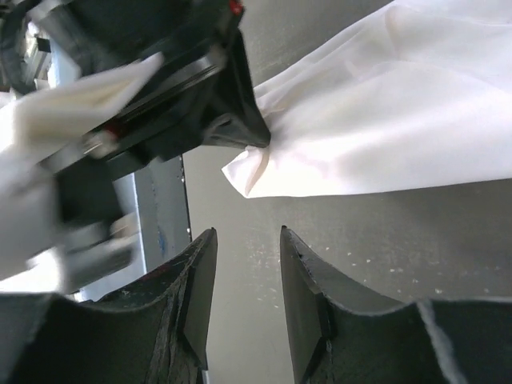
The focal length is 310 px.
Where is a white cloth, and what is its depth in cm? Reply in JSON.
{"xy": [398, 104], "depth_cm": 16.1}
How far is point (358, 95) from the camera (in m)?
0.18
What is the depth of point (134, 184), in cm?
41.2
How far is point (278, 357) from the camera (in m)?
0.25
